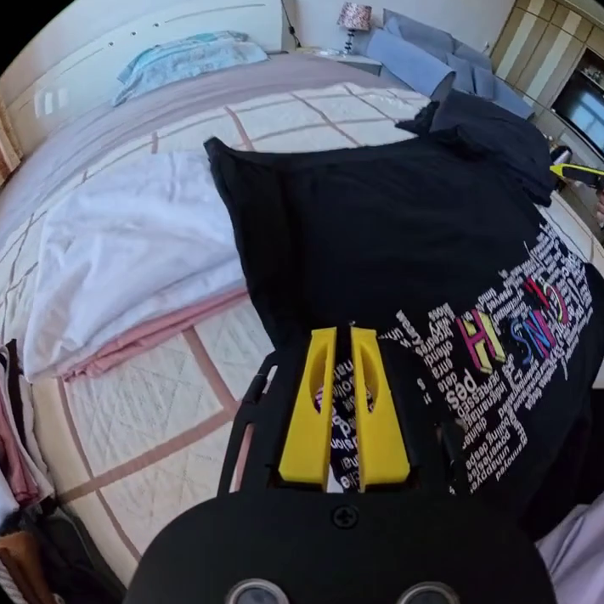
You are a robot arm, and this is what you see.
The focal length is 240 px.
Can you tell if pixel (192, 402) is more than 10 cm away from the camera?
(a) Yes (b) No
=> a
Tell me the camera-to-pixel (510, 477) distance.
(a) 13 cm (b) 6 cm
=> a
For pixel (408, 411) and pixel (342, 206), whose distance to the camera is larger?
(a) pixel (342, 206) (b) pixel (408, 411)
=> a
